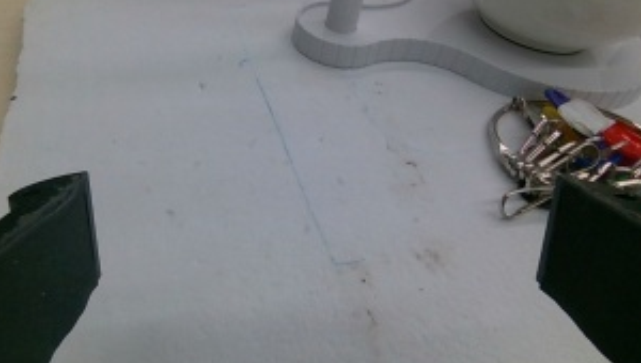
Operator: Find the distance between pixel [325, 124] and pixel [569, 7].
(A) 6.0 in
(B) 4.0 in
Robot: (A)
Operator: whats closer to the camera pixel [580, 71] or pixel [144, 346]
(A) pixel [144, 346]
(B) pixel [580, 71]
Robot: (A)
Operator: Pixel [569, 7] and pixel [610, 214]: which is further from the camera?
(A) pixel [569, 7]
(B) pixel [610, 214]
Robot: (A)
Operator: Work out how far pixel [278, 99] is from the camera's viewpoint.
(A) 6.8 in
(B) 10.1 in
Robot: (B)
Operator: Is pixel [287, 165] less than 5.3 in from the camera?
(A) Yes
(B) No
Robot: (B)
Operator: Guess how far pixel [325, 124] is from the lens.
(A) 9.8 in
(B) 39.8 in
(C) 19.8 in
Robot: (A)
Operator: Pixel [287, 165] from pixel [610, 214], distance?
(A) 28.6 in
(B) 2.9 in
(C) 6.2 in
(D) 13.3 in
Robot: (C)
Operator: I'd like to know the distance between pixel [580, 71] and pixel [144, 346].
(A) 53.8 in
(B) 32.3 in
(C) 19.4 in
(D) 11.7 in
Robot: (D)
